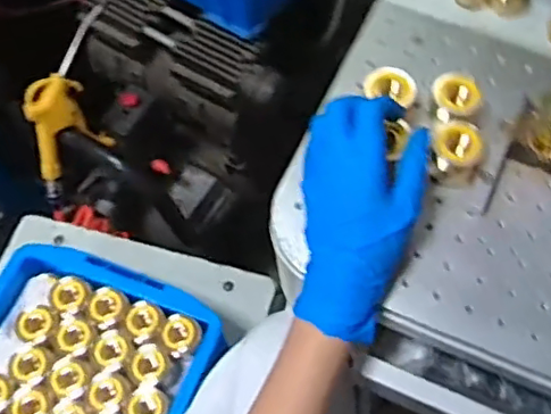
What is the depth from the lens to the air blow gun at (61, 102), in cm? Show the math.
Edges: (104, 1), (56, 205)
Physical size parallel to the image plane ≈ 25.6 cm
Size in pixels = √((104 - 56)² + (205 - 1)²) = 210 px
Focal length ≈ 650 px
Depth = focal length · physical size / size in pixels = 650 · 25.6 / 210 = 79.2 cm
